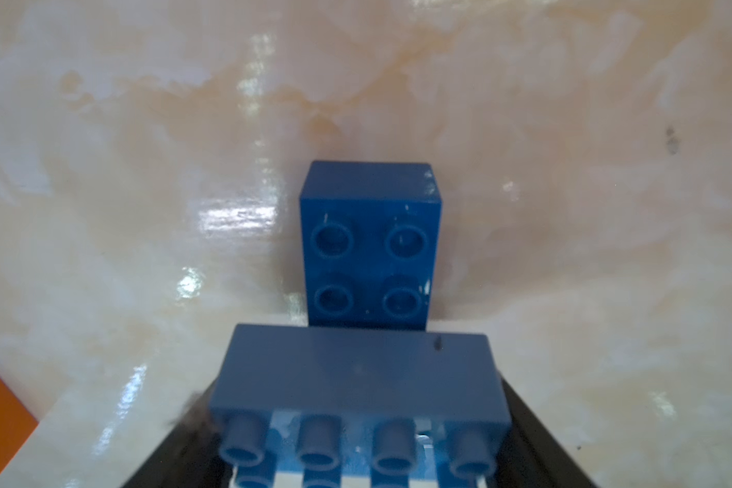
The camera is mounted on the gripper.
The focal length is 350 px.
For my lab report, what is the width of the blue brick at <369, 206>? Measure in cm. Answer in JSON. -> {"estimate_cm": 2.9}
